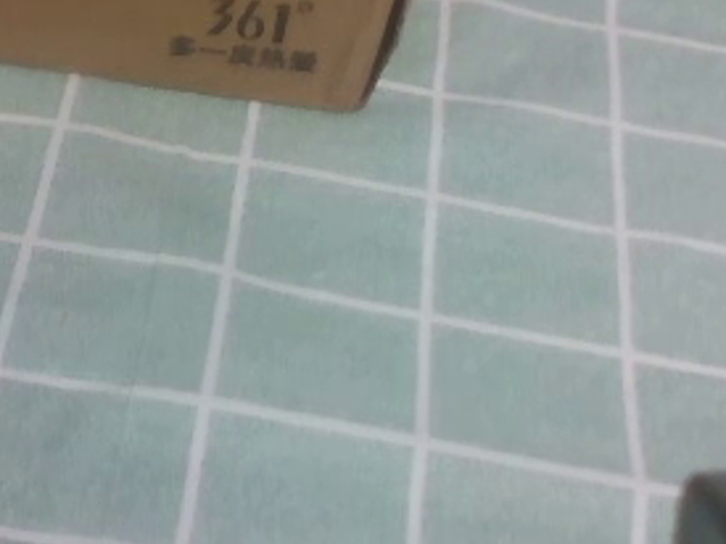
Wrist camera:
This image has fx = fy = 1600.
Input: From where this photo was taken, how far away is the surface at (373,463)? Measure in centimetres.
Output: ~36.3cm
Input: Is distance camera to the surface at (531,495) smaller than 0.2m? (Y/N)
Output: N
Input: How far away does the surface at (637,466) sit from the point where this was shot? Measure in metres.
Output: ~0.376m
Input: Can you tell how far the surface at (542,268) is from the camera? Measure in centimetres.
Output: ~41.2cm
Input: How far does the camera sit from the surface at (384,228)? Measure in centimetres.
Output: ~41.0cm
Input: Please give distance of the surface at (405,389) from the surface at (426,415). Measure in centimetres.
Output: ~0.8cm
